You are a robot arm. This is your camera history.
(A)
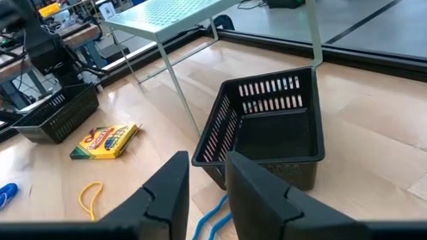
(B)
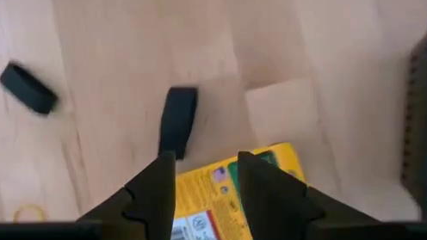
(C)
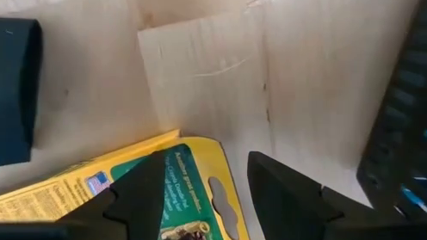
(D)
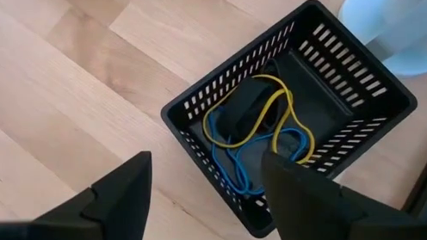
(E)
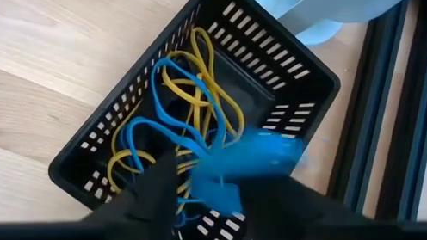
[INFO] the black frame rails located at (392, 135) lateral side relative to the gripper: Right
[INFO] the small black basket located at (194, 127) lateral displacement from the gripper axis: 0.4 cm left
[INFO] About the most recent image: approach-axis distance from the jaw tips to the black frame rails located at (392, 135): 14.4 cm
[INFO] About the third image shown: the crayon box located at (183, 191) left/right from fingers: 1.1 cm left
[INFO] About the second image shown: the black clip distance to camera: 19.4 cm
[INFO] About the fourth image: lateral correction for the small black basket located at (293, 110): 8.9 cm right
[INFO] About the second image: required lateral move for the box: Right
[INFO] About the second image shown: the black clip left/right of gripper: Left
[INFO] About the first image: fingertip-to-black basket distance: 24.7 cm
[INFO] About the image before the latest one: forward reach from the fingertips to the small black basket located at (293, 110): 14.5 cm
